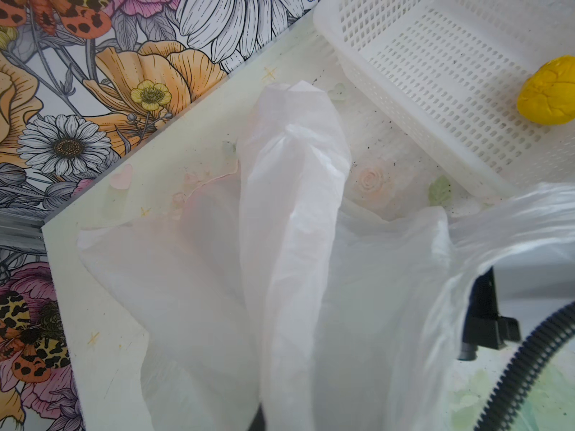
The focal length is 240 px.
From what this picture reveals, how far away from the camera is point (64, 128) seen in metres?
0.417

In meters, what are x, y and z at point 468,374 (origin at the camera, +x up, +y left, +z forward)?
(-0.168, -0.206, 0.273)

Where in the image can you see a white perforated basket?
[426, 74]

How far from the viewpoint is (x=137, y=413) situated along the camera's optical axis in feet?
1.180

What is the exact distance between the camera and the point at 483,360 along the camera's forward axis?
0.272 metres

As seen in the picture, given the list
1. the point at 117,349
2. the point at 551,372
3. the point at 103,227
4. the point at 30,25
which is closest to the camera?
the point at 551,372

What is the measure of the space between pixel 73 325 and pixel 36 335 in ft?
0.264

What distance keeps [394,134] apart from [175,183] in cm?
37.6

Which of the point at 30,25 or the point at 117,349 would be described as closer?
the point at 30,25

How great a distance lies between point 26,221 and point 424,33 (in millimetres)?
804

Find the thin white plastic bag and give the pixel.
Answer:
[292, 231]

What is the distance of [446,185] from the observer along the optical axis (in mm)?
325

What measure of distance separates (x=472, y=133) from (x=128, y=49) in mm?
525

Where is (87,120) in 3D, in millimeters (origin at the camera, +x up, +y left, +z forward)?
(153, 344, 426)

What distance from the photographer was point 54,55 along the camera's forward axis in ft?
1.115

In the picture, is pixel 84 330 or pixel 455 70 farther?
pixel 84 330

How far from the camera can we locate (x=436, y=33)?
1.228 ft

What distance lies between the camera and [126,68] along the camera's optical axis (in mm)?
396

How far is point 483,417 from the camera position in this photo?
85 millimetres
